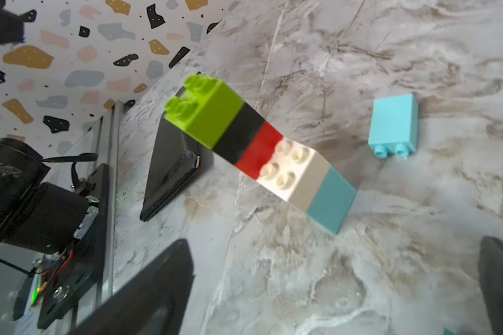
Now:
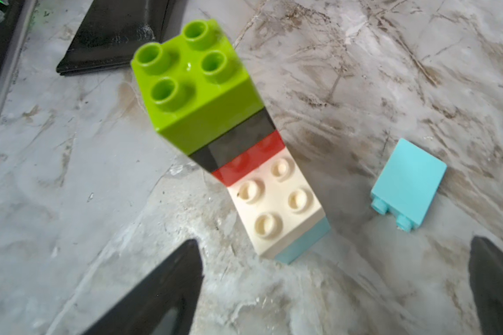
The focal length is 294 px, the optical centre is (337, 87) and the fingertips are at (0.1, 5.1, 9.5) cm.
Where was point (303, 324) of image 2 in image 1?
[363, 265]
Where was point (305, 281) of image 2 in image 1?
[353, 236]
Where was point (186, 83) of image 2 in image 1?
[194, 103]
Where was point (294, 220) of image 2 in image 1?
[300, 167]
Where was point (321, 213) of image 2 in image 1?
[334, 169]
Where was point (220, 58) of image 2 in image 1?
[203, 79]
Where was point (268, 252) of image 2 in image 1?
[295, 198]
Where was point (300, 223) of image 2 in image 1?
[306, 167]
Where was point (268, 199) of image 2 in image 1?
[282, 169]
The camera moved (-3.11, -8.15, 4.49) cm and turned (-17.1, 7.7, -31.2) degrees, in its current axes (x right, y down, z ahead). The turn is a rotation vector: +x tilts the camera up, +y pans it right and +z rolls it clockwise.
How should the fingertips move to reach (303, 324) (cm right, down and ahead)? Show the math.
Match in image 1: (363, 265)
Lens distortion: small
With the camera's turn undone = (363, 265) rotated by (17.1, -7.7, 31.2) degrees = (260, 146)
Disparity in y = 146 - 324 = -178 px
Pixels from centre = 146 - 87 = 59 px
Depth = (focal length * move down - pixels from centre * move ahead) / disparity = (294 * (-8.15) - 59 * 4.49) / (-178) = (-2396.1 - 264.91) / (-178) = -2661.01 / (-178) = 14.9 cm
Right of the camera ~ -1.7 cm
Down from the camera ~ 11.2 cm
From the fingertips = (right, down, depth) - fingertips = (-1.7, 11.2, 14.9) - (0.1, 5.1, 9.5) = (-1.8, 6.1, 5.4) cm
Between the fingers? no
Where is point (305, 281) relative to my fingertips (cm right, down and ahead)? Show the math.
Match in image 1: (353, 236)
Lens distortion: small
With the camera's turn undone = (353, 236) rotated by (17.1, -7.7, 31.2) degrees = (264, 121)
Disparity in y = 121 - 281 = -160 px
Pixels from centre = 121 - 87 = 34 px
Depth = (focal length * move down - pixels from centre * move ahead) / disparity = (294 * (-8.15) - 34 * 4.49) / (-160) = (-2396.1 - 152.66) / (-160) = -2548.76 / (-160) = 15.9 cm
Right of the camera ~ -1.7 cm
Down from the camera ~ 9.8 cm
From the fingertips = (right, down, depth) - fingertips = (-1.7, 9.8, 15.9) - (0.1, 5.1, 9.5) = (-1.8, 4.7, 6.4) cm
Between the fingers? no
